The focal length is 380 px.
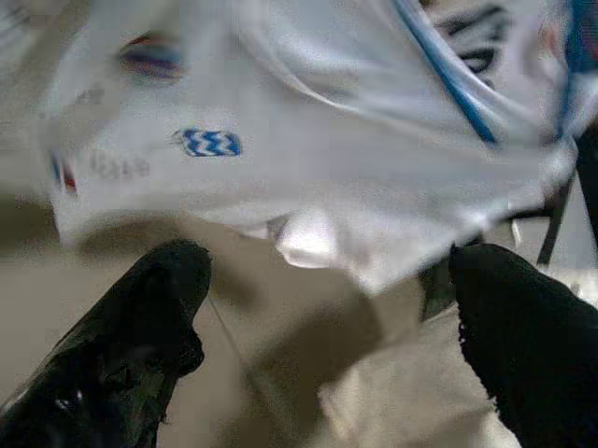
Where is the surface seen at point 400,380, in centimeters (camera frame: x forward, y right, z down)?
(40.2, 11.0, 17.0)

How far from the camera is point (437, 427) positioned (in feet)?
1.19

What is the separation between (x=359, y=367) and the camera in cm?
42.8

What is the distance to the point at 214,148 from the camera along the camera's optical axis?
369mm

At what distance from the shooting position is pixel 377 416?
398mm

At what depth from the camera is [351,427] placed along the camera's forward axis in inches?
15.84

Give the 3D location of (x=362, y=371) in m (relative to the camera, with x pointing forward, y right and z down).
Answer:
(0.424, 0.072, 0.169)

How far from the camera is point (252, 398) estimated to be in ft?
3.18

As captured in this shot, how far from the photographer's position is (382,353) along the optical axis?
424 millimetres

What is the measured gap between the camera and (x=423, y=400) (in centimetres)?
38.1

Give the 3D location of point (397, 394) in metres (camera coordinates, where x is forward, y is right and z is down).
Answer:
(0.398, 0.106, 0.183)

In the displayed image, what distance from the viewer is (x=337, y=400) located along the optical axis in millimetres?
420
